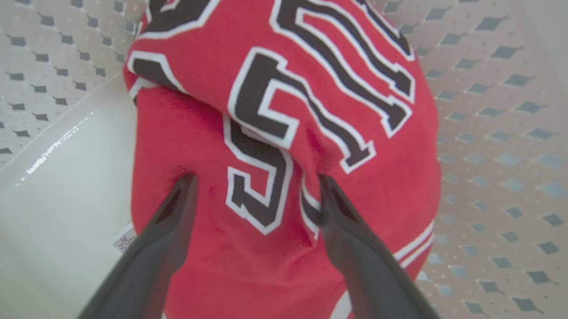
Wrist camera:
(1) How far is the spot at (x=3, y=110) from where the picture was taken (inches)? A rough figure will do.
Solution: From the lens, the spot at (x=3, y=110) is about 5 inches away.
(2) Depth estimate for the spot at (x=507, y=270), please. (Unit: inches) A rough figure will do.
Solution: The camera is separated from the spot at (x=507, y=270) by 5 inches.
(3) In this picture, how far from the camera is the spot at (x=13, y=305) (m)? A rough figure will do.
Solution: The distance between the lens and the spot at (x=13, y=305) is 0.16 metres.
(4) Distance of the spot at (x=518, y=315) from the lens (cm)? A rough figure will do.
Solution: The spot at (x=518, y=315) lies at roughly 12 centimetres from the camera.
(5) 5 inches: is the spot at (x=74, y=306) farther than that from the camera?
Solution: yes
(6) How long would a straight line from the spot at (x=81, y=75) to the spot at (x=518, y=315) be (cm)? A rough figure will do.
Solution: The direct distance between the spot at (x=81, y=75) and the spot at (x=518, y=315) works out to 22 centimetres.
